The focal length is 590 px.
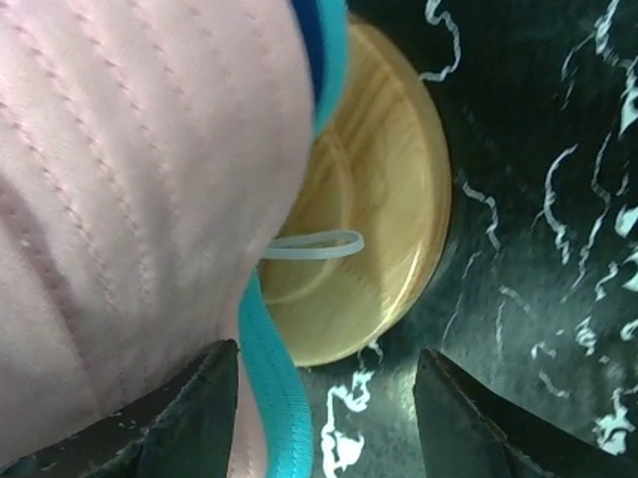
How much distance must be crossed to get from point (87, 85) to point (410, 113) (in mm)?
129

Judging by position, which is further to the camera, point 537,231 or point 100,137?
point 537,231

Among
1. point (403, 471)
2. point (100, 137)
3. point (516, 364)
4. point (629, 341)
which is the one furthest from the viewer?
point (403, 471)

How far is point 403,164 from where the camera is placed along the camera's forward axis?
0.208 m

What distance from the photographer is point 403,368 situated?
25.0 centimetres

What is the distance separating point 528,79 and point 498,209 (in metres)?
0.046

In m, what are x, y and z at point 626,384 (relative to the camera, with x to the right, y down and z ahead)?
(0.110, 0.052, 0.203)

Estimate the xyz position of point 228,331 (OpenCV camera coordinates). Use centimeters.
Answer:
(-2.4, 2.4, 15.2)

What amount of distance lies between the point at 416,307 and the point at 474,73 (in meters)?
0.093

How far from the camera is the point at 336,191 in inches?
8.77

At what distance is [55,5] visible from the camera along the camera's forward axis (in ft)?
0.311

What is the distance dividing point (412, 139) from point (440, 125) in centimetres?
1.9

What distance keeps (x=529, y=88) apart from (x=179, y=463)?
0.555 ft

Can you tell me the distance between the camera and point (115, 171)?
0.100m

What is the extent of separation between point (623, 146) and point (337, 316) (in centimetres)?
12.0

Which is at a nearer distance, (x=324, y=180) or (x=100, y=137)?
(x=100, y=137)

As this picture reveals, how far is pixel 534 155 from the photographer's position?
0.206 metres

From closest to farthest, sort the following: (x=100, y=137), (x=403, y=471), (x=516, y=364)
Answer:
(x=100, y=137), (x=516, y=364), (x=403, y=471)

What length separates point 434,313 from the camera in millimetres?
238

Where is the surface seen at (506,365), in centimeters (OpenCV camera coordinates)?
(7.4, 5.0, 22.5)

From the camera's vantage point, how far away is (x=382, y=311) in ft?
0.740

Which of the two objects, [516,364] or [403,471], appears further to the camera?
[403,471]

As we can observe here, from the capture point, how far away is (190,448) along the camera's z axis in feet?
0.329
